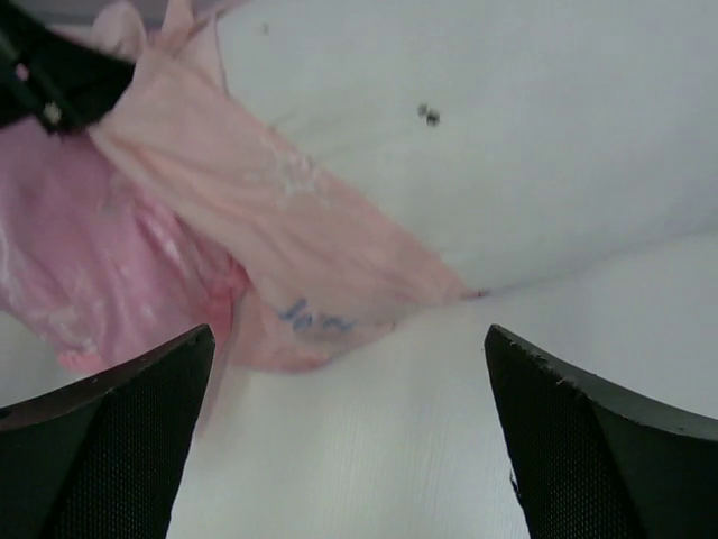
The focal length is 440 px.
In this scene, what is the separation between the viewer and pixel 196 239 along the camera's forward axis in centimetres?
41.9

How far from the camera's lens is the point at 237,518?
0.458 m

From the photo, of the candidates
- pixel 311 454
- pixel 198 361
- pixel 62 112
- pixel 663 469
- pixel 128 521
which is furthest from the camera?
pixel 311 454

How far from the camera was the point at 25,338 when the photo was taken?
1.807 feet

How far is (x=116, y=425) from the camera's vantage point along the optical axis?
0.088 metres

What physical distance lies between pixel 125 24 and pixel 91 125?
107mm

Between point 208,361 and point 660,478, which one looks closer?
point 660,478

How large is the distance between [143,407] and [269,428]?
0.404m

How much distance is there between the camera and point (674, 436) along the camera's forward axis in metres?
0.063

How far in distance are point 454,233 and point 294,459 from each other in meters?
0.297

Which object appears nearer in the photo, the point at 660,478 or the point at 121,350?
the point at 660,478

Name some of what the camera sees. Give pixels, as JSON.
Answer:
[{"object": "pillowcase band", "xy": [258, 202]}, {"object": "white pillow", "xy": [505, 135]}]

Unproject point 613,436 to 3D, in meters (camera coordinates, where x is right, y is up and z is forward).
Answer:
(0.045, -0.029, 0.077)

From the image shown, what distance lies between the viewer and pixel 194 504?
18.42 inches

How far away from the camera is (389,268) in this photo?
34.0 cm

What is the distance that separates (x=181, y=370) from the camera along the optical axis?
0.121 meters

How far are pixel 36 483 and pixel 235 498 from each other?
45.5cm

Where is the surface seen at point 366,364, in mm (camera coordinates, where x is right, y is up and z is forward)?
(8, -99, 478)
